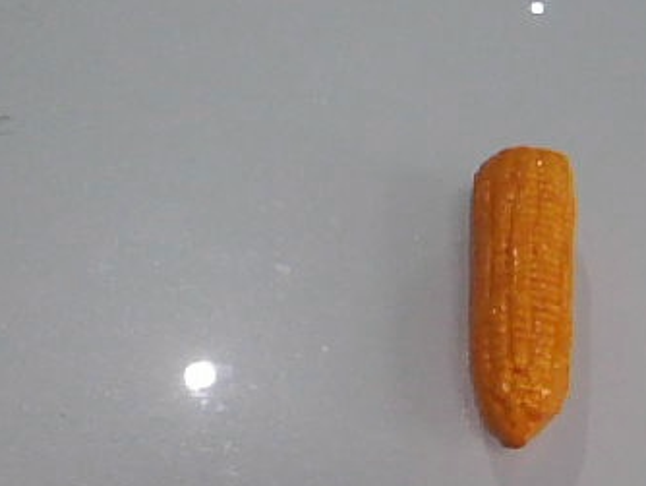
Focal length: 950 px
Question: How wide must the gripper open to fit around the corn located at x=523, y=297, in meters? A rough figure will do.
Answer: Best guess: 0.04 m.

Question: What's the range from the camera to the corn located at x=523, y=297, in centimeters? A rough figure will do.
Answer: The corn located at x=523, y=297 sits about 36 cm away.

